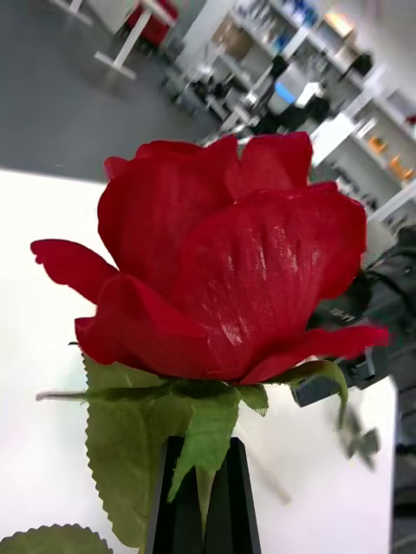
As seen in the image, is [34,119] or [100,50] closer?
[34,119]

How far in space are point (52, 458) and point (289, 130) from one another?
219.1cm

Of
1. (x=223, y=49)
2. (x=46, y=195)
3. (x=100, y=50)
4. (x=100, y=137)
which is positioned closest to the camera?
(x=46, y=195)

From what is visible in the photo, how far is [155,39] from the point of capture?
18.725 ft

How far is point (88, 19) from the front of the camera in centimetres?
461.6

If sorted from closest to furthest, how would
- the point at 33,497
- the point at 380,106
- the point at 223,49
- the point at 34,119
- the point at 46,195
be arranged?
1. the point at 33,497
2. the point at 46,195
3. the point at 34,119
4. the point at 380,106
5. the point at 223,49

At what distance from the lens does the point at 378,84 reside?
515.6cm

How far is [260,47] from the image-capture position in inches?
237.92

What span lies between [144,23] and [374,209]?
420.6cm

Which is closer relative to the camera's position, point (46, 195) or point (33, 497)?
point (33, 497)

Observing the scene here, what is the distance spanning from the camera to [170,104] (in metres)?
4.70

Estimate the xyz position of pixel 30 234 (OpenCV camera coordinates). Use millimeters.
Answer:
(-214, -53, 413)

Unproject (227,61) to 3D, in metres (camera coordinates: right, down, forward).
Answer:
(0.385, -3.885, 6.061)

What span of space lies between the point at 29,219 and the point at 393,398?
97.2 centimetres

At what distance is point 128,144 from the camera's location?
2.87m

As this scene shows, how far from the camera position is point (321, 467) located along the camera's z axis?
0.51 metres

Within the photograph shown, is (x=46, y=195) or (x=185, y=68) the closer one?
(x=46, y=195)

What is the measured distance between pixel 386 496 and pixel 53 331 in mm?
613

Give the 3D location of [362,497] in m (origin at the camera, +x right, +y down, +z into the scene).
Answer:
(0.246, 0.347, 0.527)

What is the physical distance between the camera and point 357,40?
5225mm

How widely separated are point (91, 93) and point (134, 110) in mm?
582

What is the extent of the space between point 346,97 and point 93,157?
477.9 cm

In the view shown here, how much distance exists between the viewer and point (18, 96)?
2.17 metres
